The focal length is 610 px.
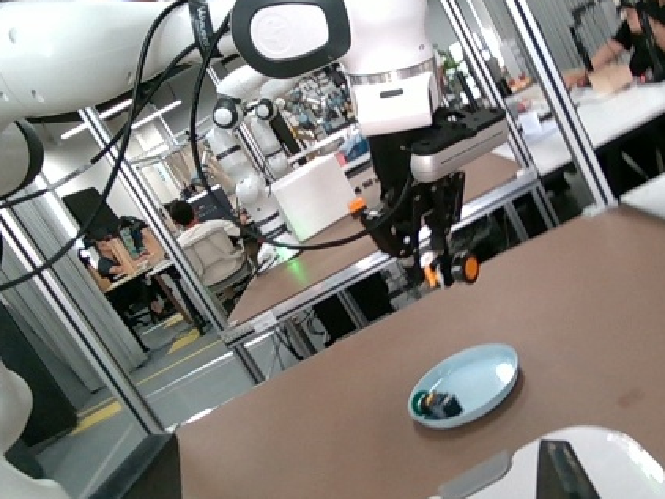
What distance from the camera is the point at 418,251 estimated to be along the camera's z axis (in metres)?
0.619

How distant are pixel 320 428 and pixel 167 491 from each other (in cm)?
97.3

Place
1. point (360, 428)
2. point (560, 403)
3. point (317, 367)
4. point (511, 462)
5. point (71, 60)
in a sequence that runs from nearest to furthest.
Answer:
point (511, 462) → point (71, 60) → point (560, 403) → point (360, 428) → point (317, 367)

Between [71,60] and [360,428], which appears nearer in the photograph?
[71,60]

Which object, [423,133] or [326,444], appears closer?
[423,133]

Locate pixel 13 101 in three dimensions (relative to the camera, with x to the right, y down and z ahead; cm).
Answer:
(-27.7, -13.0, 56.3)

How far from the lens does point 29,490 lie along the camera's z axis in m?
0.756

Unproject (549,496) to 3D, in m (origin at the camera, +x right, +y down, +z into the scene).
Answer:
(0.048, 0.055, 0.132)

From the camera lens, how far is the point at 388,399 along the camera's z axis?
105.6 cm

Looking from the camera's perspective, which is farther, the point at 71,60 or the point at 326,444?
the point at 326,444

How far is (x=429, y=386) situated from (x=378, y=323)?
43.3 cm

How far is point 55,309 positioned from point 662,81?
2.216 metres

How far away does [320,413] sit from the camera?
115.1 centimetres

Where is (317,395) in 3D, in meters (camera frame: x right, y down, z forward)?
(-0.026, 0.290, 1.228)

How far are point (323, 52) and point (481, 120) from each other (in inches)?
6.36

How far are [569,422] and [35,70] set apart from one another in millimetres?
684

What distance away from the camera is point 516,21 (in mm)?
1231

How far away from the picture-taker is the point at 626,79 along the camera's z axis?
2.471 meters

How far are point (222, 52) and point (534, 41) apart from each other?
900mm

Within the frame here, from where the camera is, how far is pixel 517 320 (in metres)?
1.057

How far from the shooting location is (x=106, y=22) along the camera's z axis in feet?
1.791

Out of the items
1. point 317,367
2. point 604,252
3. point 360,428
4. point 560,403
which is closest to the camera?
point 560,403

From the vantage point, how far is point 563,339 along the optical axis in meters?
0.914
